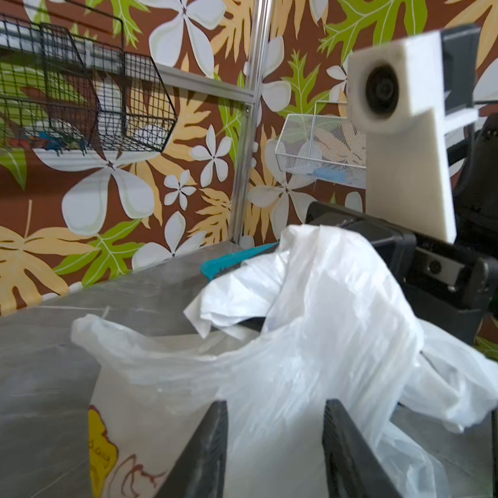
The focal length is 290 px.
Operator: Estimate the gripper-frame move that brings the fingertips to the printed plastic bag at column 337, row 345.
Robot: right by 2.2 cm; up by 1.8 cm; forward by 1.2 cm
